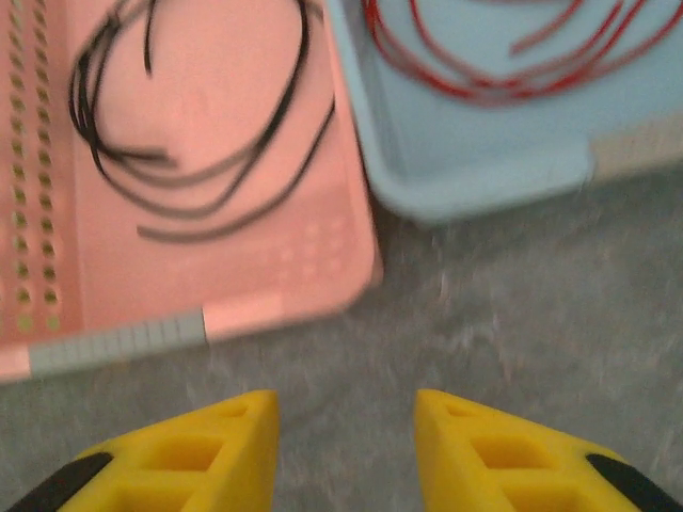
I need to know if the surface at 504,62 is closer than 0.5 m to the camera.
yes
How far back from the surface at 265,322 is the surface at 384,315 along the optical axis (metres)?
0.073
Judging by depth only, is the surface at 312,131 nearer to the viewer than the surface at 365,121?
no
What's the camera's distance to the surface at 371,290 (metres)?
0.219
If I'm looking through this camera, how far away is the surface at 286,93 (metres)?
0.242
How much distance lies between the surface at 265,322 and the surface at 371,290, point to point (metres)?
0.087
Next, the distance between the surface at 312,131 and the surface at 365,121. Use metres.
0.102
